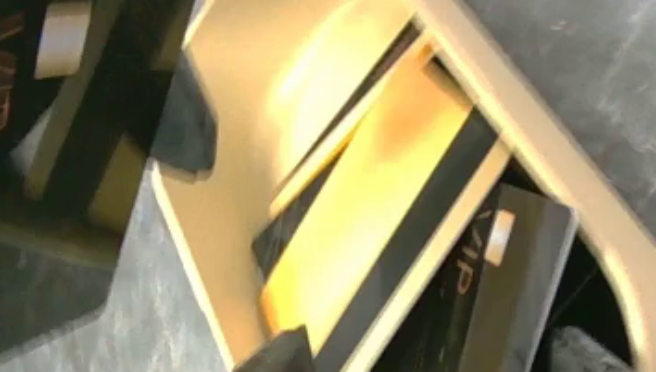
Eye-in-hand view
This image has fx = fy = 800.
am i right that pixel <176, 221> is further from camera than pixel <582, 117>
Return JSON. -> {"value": true}
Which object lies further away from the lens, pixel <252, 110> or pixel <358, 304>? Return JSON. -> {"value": "pixel <252, 110>"}
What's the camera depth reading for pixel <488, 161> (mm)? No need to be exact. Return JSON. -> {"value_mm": 184}
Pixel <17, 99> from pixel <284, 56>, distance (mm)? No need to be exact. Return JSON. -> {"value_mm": 148}
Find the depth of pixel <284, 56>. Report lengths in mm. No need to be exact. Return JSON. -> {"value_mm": 272}
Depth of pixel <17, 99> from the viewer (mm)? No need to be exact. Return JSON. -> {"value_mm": 131}
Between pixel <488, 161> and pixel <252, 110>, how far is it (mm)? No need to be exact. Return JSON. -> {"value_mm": 112}
